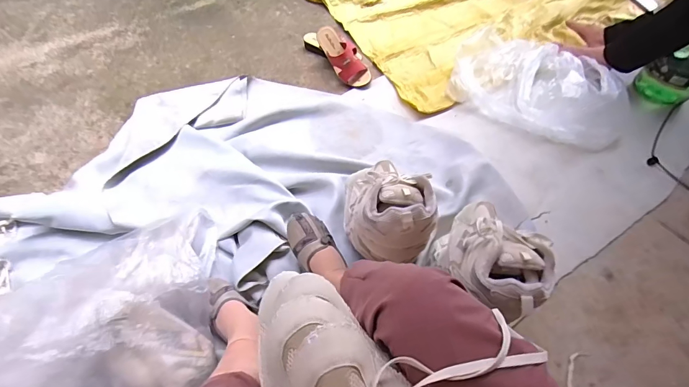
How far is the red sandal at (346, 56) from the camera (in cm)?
122.1
